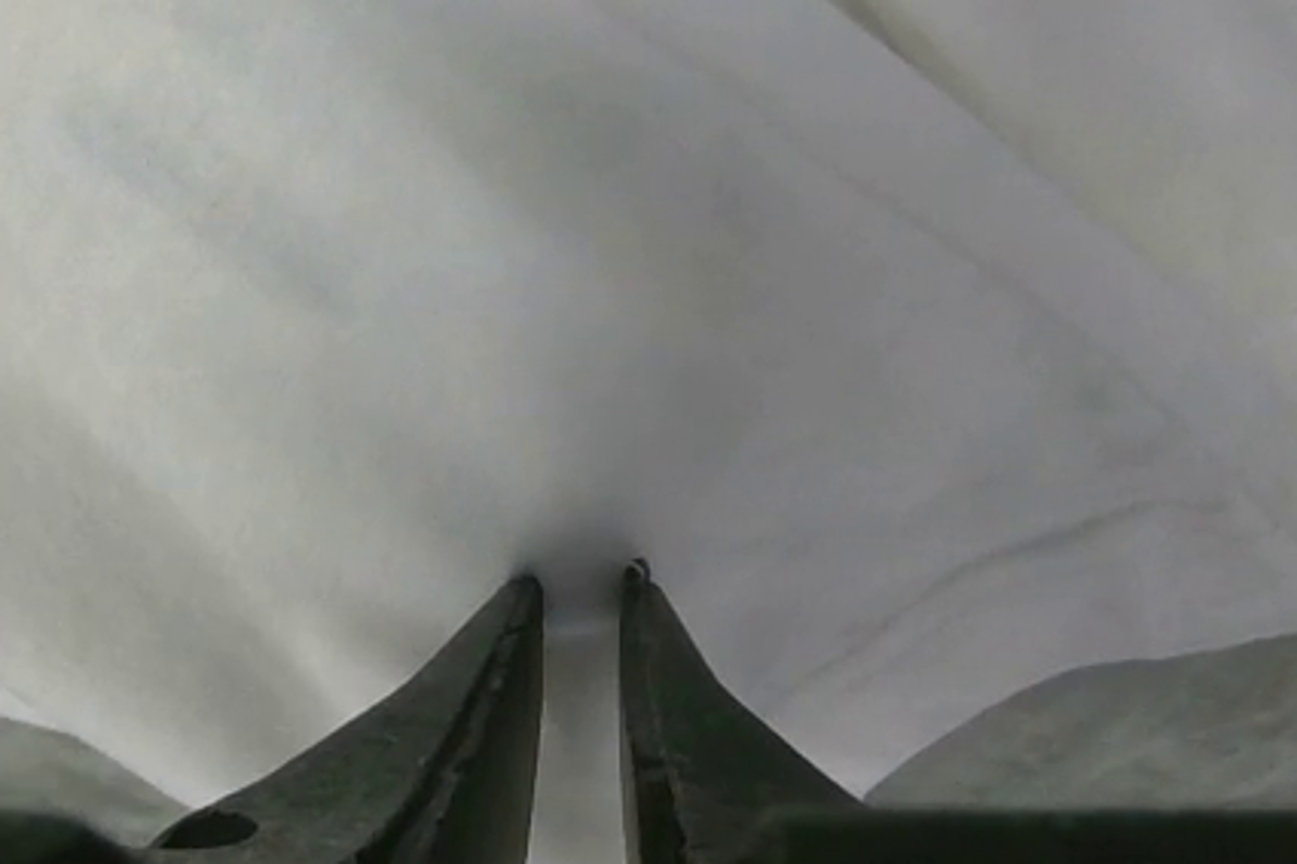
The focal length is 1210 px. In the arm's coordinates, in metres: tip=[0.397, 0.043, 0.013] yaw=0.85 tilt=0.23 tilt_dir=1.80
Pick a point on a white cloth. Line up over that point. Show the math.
White cloth: pixel (239, 196)
Spot straight below the gripper: (576, 600)
Gap right in the image ≈ -0.030 m
Gap up in the image ≈ 0.056 m
Image right, in the arm's axes = (cos(yaw), sin(yaw)) = (cos(0.85), sin(0.85)) = (0.660, 0.751)
Image up, in the arm's axes = (-sin(yaw), cos(yaw)) = (-0.751, 0.660)
Move = gap right · image right + gap up · image up = -0.030 · (0.660, 0.751) + 0.056 · (-0.751, 0.660) = (-0.062, 0.014) m
Goal = tip + move = (0.397, 0.043) + (-0.062, 0.014) = (0.335, 0.057) m
Length of the move = √((-0.062)² + 0.014²) = 0.064 m
Lined up to begin with (within 0.02 m)? 0.064 ≥ 0.02, so no
